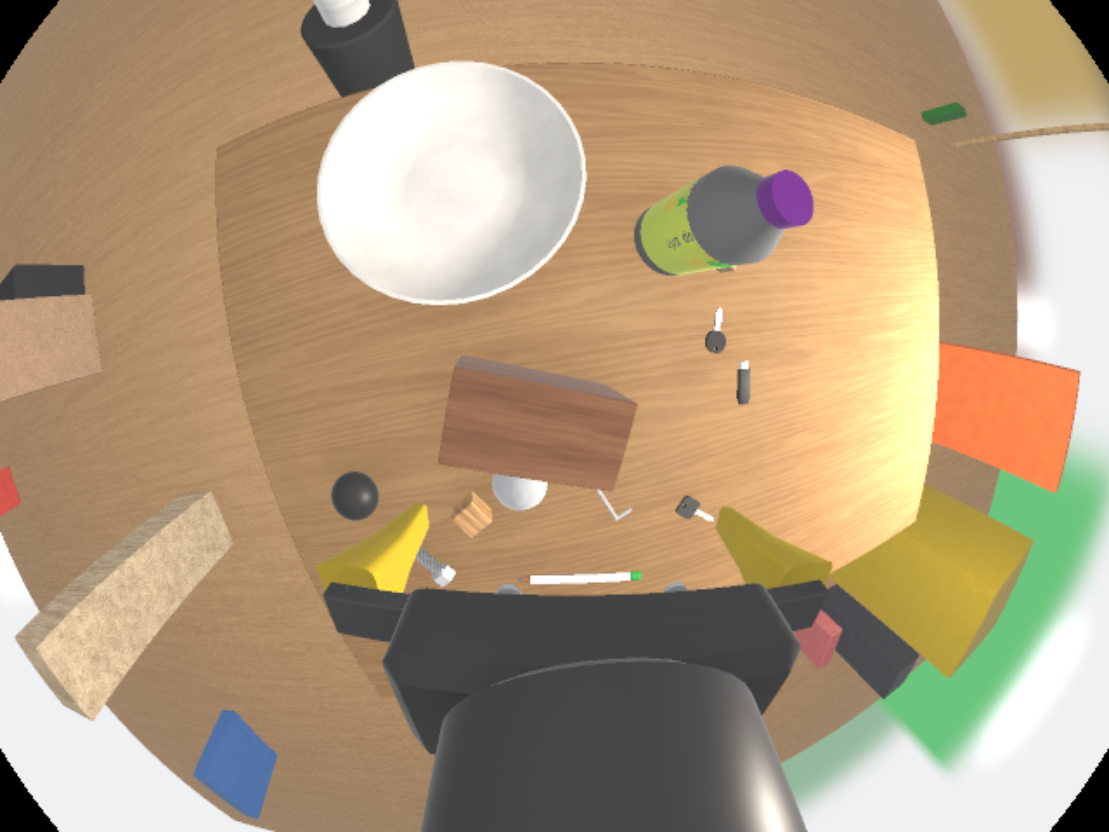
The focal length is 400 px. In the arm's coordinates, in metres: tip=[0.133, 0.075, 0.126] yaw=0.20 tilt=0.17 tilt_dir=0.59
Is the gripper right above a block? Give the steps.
Block: at (534, 425)
Where the gripper would land: (532, 422)
Offset right in the image ~ 0.002 m
Offset up in the image ~ -0.002 m
Image right, in the arm's axes = (cos(yaw), sin(yaw)) = (cos(0.20), sin(0.20)) = (0.980, 0.199)
Image up, in the arm's axes = (-sin(yaw), cos(yaw)) = (-0.199, 0.980)
Move = offset right * image right + offset up * image up = 0.002 * (0.980, 0.199) + (-0.002) * (-0.199, 0.980) = (0.002, -0.002) m
New position = tip + move = (0.133, 0.075) + (0.002, -0.002) = (0.135, 0.073) m
Distance to move = sqrt(0.002**2 + (-0.002)**2) = 0.003 m
Lined up (within 0.02 m)? 0.003 < 0.02, so yes
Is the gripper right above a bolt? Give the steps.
Bolt: at (437, 569)
Where the gripper would land: (532, 422)
Offset right in the image ~ -0.077 m
Offset up in the image ~ -0.149 m
Image right, in the arm's axes = (cos(yaw), sin(yaw)) = (cos(0.20), sin(0.20)) = (0.980, 0.199)
Image up, in the arm's axes = (-sin(yaw), cos(yaw)) = (-0.199, 0.980)
Move = offset right * image right + offset up * image up = -0.077 * (0.980, 0.199) + (-0.149) * (-0.199, 0.980) = (-0.046, -0.161) m
New position = tip + move = (0.133, 0.075) + (-0.046, -0.161) = (0.087, -0.086) m
Distance to move = sqrt((-0.046)**2 + (-0.161)**2) = 0.167 m
Lined up (within 0.02 m)? 0.167 >= 0.02, so no
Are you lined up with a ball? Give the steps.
Ball: at (518, 491)
Where the gripper would land: (532, 422)
Offset right in the image ~ -0.006 m
Offset up in the image ~ -0.060 m
Image right, in the arm's axes = (cos(yaw), sin(yaw)) = (cos(0.20), sin(0.20)) = (0.980, 0.199)
Image up, in the arm's axes = (-sin(yaw), cos(yaw)) = (-0.199, 0.980)
Move = offset right * image right + offset up * image up = -0.006 * (0.980, 0.199) + (-0.060) * (-0.199, 0.980) = (0.006, -0.060) m
New position = tip + move = (0.133, 0.075) + (0.006, -0.060) = (0.139, 0.015) m
Distance to move = sqrt(0.006**2 + (-0.060)**2) = 0.060 m
Lined up (within 0.02 m)? 0.060 >= 0.02, so no
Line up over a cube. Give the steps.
Cube: at (472, 515)
Where the gripper would land: (532, 422)
Offset right in the image ~ -0.042 m
Offset up in the image ~ -0.090 m
Image right, in the arm's axes = (cos(yaw), sin(yaw)) = (cos(0.20), sin(0.20)) = (0.980, 0.199)
Image up, in the arm's axes = (-sin(yaw), cos(yaw)) = (-0.199, 0.980)
Move = offset right * image right + offset up * image up = -0.042 * (0.980, 0.199) + (-0.090) * (-0.199, 0.980) = (-0.023, -0.097) m
New position = tip + move = (0.133, 0.075) + (-0.023, -0.097) = (0.110, -0.022) m
Distance to move = sqrt((-0.023)**2 + (-0.097)**2) = 0.100 m
Lined up before moving (within 0.02 m)? 0.100 >= 0.02, so no
